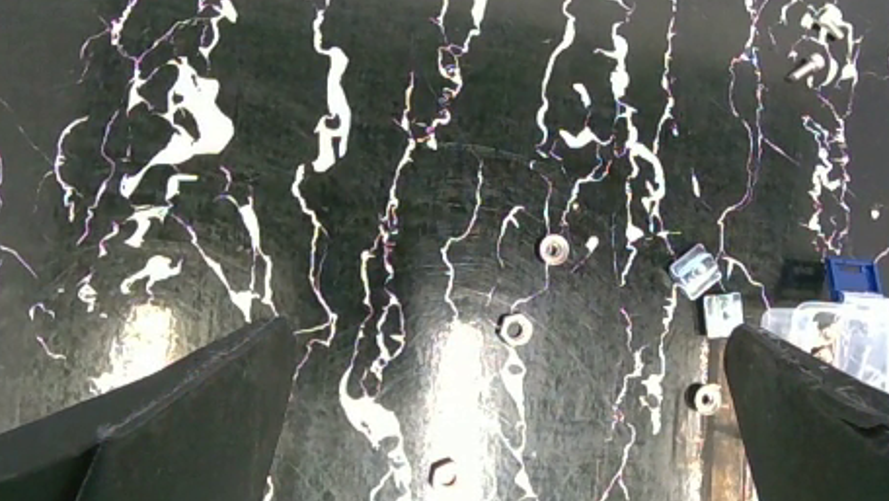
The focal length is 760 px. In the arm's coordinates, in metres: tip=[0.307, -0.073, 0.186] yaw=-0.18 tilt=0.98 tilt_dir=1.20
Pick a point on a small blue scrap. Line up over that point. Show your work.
Small blue scrap: pixel (852, 275)
Going straight down, the gripper lands at: (395, 324)
Gap right in the image ~ 0.212 m
Gap up in the image ~ 0.025 m
Image right, in the arm's axes = (cos(yaw), sin(yaw)) = (cos(-0.18), sin(-0.18)) = (0.984, -0.179)
Image up, in the arm's axes = (-sin(yaw), cos(yaw)) = (0.179, 0.984)
Move = gap right * image right + gap up * image up = 0.212 * (0.984, -0.179) + 0.025 * (0.179, 0.984) = (0.213, -0.013) m
Target = tip + move = (0.307, -0.073) + (0.213, -0.013) = (0.520, -0.086) m
Distance to move = sqrt(0.213**2 + (-0.013)**2) = 0.213 m
Lined up before the move (within 0.02 m)? 0.213 >= 0.02, so no
